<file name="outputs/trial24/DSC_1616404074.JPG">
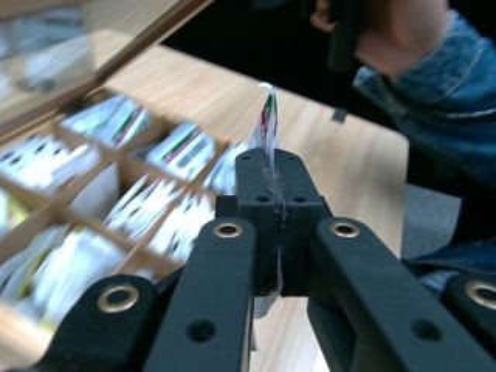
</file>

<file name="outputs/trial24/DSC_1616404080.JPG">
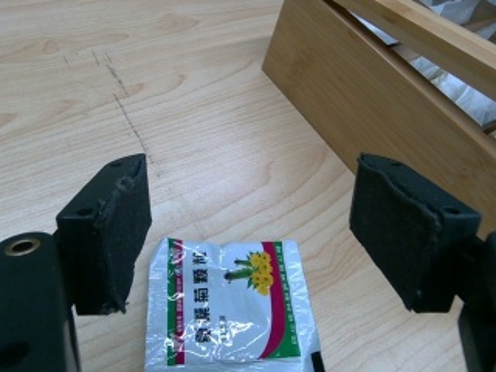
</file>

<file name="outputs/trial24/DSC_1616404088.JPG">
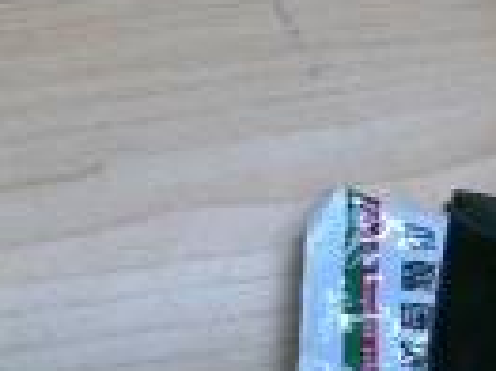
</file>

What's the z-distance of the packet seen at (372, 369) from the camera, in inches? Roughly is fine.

7 in

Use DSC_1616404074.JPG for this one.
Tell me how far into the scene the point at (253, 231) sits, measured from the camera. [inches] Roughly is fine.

3 in

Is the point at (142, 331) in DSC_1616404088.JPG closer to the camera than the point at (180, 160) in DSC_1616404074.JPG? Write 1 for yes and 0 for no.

1

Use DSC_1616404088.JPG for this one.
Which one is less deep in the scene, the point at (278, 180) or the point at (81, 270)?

the point at (81, 270)

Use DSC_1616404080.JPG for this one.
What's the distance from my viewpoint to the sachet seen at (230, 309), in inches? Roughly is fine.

6 in

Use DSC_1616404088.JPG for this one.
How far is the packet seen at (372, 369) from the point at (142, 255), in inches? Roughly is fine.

2 in

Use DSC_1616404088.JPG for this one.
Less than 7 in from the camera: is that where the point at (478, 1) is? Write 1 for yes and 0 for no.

0

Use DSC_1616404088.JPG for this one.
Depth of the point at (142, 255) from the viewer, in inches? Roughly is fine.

7 in

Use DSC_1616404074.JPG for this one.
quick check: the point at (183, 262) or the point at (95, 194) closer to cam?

the point at (183, 262)

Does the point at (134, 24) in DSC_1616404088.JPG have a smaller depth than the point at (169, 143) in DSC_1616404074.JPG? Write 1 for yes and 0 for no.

1

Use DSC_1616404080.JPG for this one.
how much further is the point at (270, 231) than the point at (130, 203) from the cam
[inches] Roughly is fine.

4 in

